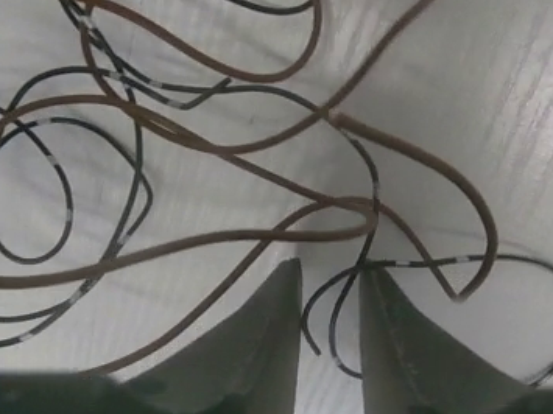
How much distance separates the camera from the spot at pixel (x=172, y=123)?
About 16.5 centimetres.
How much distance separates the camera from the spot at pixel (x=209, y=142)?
About 16.4 centimetres.
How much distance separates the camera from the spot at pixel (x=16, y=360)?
About 19.9 centimetres.
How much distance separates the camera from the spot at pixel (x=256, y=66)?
About 15.6 centimetres.
